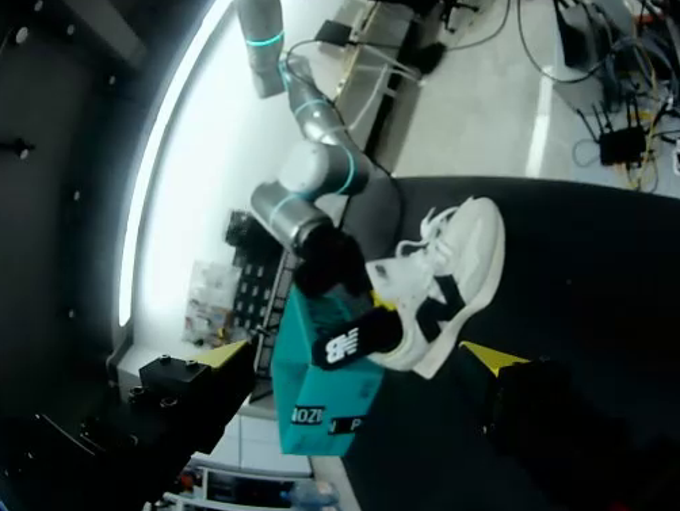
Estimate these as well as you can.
Of the two, pixel (146, 300) and pixel (336, 315), which one is farther back?
Answer: pixel (146, 300)
Which sits closer to the camera, pixel (286, 323) or pixel (458, 410), in this frame?
Answer: pixel (458, 410)
which one is more distant pixel (575, 187) or pixel (211, 199)
Answer: pixel (211, 199)
Distance between pixel (146, 300) and pixel (211, 199) please
In centimetres, please. Number only.
Answer: 163.1
Range to pixel (476, 102) (centimetres)? Number only.
Answer: 160.2
How distant is pixel (476, 102) from pixel (458, 410) (centimetres)? Number only.
Answer: 195.0
I need the actual distance from pixel (336, 315) to pixel (575, 187), not the on-screen one. In centimetres, please. Number only.
Answer: 61.5
